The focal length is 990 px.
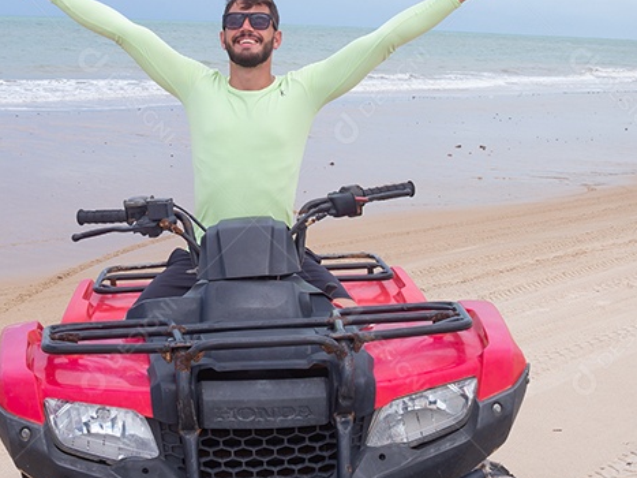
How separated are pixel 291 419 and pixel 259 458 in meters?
0.11

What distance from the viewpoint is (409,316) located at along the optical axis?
244 cm

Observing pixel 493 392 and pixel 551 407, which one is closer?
pixel 493 392

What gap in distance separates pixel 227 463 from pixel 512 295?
5.05 metres

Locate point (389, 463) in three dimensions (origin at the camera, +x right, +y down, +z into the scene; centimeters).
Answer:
(15, 49, 218)

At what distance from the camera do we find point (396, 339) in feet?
7.92

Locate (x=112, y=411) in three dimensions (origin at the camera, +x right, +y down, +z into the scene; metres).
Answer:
(-0.46, 0.38, 2.18)

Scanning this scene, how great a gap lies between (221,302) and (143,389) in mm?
396

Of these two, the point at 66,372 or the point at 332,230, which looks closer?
the point at 66,372

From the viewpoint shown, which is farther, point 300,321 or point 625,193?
point 625,193

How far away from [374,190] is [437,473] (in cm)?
109

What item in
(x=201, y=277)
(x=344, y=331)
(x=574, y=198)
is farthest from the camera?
(x=574, y=198)

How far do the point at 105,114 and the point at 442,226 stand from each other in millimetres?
10104

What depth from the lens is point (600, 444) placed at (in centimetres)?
458

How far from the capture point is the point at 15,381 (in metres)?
2.23

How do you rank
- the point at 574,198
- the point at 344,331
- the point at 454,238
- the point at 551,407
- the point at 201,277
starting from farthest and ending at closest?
the point at 574,198 → the point at 454,238 → the point at 551,407 → the point at 201,277 → the point at 344,331

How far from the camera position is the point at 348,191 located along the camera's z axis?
119 inches

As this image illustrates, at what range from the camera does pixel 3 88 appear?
22674 mm

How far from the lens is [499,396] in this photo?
235 centimetres

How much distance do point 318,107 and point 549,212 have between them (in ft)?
23.3

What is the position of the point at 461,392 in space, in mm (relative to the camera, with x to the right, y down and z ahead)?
(329, 355, 2325)

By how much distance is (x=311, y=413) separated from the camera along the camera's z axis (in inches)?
83.0

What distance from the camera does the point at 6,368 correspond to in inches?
89.3
